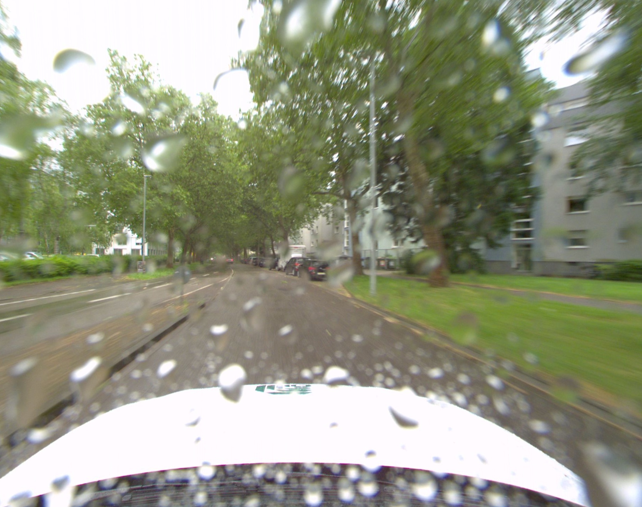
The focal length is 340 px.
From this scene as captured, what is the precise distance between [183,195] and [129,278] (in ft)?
38.9

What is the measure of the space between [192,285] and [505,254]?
2703 centimetres

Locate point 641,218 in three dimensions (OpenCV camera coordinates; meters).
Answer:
(22.99, -2.52, 28.10)

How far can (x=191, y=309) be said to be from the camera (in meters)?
8.91

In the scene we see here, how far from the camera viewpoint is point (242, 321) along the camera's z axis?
303 inches

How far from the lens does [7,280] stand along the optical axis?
1638cm

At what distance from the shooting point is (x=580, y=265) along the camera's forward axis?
30.1m

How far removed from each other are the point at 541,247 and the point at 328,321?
28.9m

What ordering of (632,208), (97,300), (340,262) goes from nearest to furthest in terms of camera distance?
(97,300) < (340,262) < (632,208)

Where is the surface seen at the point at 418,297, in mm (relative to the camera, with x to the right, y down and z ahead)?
(3034, 1383, 11461)

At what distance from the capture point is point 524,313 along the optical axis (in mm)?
8056

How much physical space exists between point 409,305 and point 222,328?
4835 millimetres

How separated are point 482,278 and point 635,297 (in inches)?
294

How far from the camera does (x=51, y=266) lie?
2032 cm

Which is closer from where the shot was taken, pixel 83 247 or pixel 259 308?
pixel 259 308

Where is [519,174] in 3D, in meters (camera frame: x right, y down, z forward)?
(13.49, -5.36, 25.65)

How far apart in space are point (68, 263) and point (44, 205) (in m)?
9.96

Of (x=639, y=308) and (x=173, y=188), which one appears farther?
(x=173, y=188)

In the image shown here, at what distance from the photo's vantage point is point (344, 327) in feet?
23.5

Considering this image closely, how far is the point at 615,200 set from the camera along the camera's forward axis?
29.0m

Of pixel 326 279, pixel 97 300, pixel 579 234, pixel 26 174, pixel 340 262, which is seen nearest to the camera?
pixel 97 300

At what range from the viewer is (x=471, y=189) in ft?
71.8

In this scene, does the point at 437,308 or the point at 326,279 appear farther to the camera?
the point at 326,279
